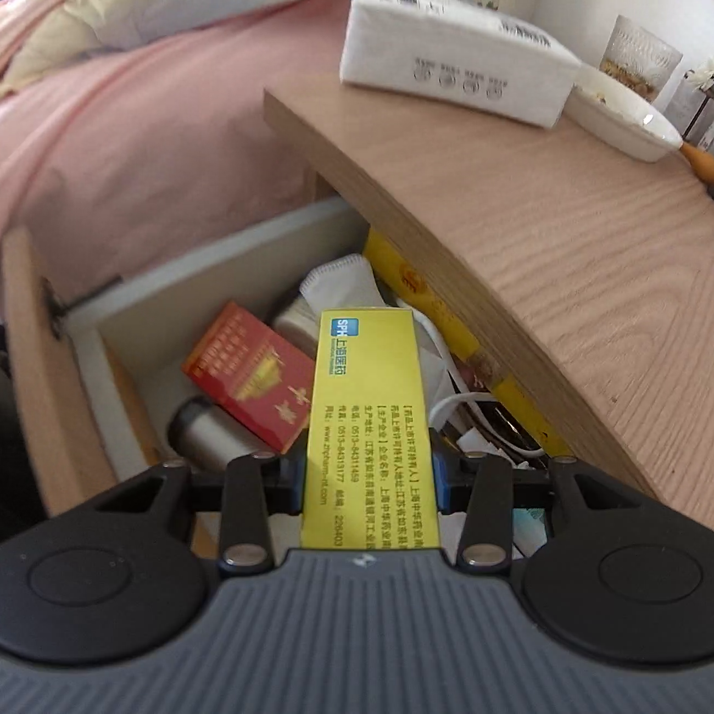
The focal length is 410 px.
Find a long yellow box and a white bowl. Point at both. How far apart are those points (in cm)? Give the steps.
Long yellow box: pixel (368, 407), depth ~ 12.3 cm
White bowl: pixel (618, 116), depth ~ 21.1 cm
Gap across the image ~ 24.7 cm
Depth gap = 21.1 - 12.3 = 8.8 cm
Distance = sqrt(gap across the image**2 + depth gap**2) = sqrt(24.7**2 + 8.8**2) = 26.2 cm
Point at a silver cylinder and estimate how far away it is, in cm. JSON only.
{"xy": [200, 434], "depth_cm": 18.8}
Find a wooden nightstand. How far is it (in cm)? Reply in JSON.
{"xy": [579, 247], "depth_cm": 16.0}
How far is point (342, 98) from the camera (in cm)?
19.5
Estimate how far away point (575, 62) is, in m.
0.173
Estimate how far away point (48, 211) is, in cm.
21.7
